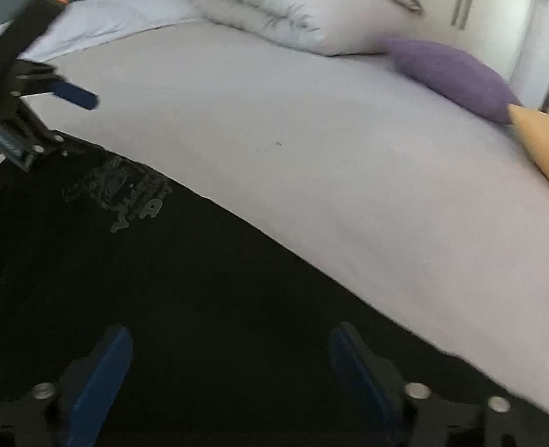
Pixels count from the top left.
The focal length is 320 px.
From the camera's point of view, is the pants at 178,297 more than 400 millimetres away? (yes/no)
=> No.
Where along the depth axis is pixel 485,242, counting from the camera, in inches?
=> 12.3 inches.
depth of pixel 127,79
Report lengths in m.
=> 0.505 metres.
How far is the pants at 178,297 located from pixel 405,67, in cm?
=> 86.9 centimetres.
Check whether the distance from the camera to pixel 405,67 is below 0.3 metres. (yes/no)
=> No.
